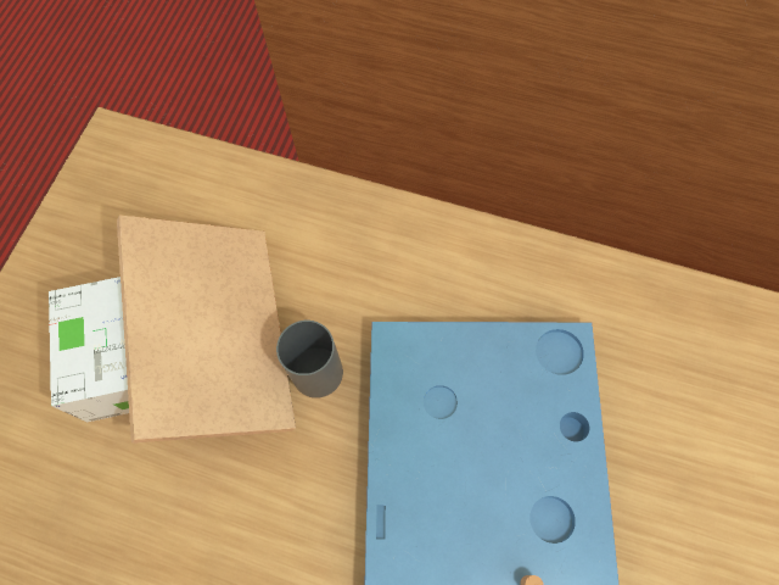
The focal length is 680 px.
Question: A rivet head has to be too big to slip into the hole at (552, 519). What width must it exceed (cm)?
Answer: 3.0 cm

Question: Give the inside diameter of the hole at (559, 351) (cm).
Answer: 3.4 cm

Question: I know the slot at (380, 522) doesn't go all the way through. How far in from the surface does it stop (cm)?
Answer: 0.4 cm

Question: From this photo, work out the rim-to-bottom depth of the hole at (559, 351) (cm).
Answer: 0.6 cm

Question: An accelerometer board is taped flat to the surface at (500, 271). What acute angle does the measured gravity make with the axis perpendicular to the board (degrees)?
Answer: 0 degrees

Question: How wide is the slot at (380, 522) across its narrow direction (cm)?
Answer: 0.6 cm

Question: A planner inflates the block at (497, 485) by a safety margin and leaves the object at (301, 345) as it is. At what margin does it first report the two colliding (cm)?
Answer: 2.2 cm

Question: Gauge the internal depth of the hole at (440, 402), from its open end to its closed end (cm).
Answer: 0.4 cm

